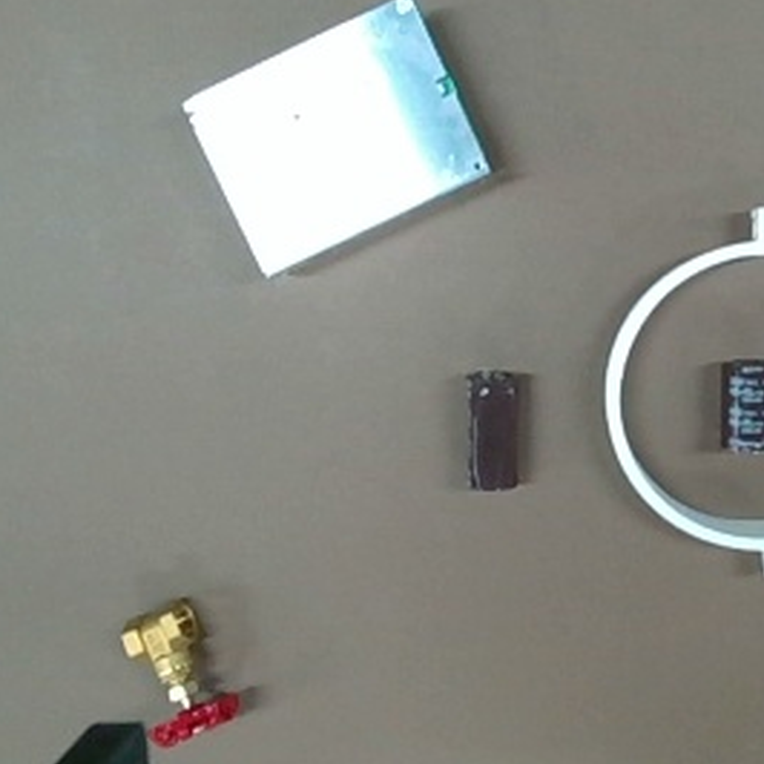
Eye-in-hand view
Planning a pinch grasp on the metal plate @ (x=343, y=133): how wide is it? I need it in meters. Use a full sentence. Answer: The span of the metal plate @ (x=343, y=133) from edge to edge is 0.132 meters.
How far is the metal plate @ (x=343, y=133) from me, looking through this camera? I need it in meters. Use a full sentence. Answer: Seen from the camera, the metal plate @ (x=343, y=133) lies at a depth of 0.567 meters.
How far is the metal plate @ (x=343, y=133) located from the white curved bracket @ (x=751, y=535)? I need it in meters. Use a full sentence. Answer: The real-world distance between the metal plate @ (x=343, y=133) and the white curved bracket @ (x=751, y=535) is approximately 0.302 meters.
